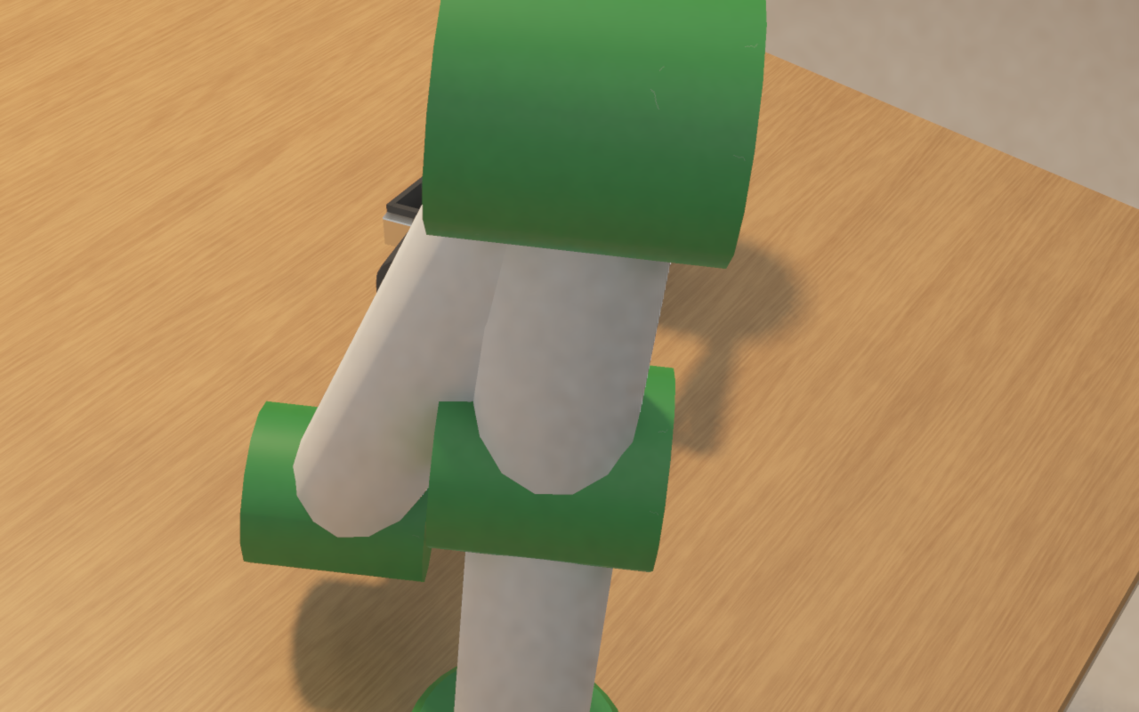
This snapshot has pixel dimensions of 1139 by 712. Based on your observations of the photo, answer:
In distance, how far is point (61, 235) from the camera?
89.3cm

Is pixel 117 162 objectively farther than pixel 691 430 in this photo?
Yes

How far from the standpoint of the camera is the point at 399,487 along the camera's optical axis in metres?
0.58

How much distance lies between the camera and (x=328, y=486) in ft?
1.98

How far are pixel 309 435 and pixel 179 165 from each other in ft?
1.30

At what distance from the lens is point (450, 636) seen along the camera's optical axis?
711mm

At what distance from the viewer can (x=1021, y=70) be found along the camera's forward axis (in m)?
2.66

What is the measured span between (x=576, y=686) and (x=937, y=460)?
311 millimetres

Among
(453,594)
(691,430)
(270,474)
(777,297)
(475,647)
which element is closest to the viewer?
(475,647)

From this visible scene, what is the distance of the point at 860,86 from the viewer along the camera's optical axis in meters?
2.58

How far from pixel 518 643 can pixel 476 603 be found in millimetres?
20

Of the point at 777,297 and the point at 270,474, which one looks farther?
the point at 777,297

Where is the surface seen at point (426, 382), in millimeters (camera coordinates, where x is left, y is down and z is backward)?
(43, 8, -491)

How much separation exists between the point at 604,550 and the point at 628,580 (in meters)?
0.24

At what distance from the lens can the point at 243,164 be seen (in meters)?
0.96

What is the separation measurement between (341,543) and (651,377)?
186mm

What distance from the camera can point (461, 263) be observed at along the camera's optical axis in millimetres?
426

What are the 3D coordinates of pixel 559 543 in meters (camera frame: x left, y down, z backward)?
(0.003, 0.059, -0.508)

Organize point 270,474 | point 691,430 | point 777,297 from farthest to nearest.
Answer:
point 777,297, point 691,430, point 270,474

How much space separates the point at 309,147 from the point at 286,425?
0.36 meters

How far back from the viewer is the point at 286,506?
0.64 m

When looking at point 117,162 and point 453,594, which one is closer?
point 453,594

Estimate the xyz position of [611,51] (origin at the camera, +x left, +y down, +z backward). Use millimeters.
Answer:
(-9, -67, -358)
